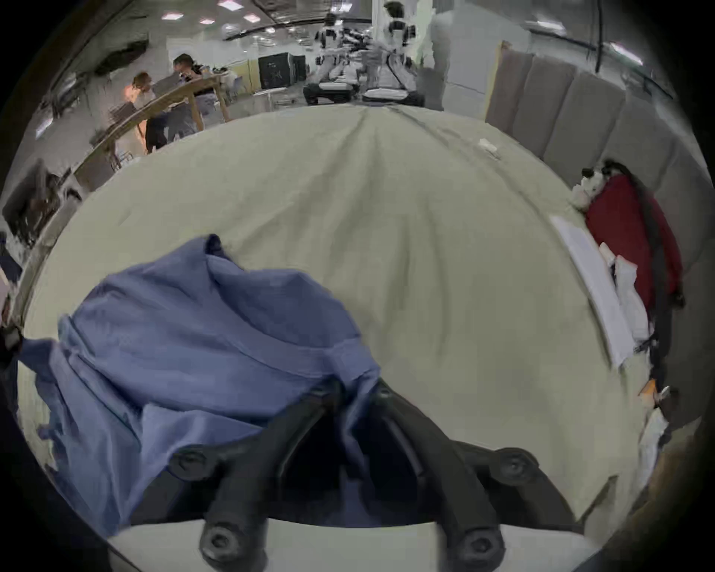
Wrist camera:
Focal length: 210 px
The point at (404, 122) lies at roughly 16.4 inches from the camera.
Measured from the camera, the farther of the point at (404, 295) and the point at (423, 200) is the point at (423, 200).
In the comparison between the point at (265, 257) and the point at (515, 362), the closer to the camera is the point at (515, 362).
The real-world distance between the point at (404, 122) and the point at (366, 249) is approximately 18.0 inches.
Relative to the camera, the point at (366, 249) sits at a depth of 7.1 inches.
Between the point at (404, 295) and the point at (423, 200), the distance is 5.2 inches.
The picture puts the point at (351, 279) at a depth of 6.4 inches.
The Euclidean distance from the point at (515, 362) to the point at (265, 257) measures 8.8 inches.
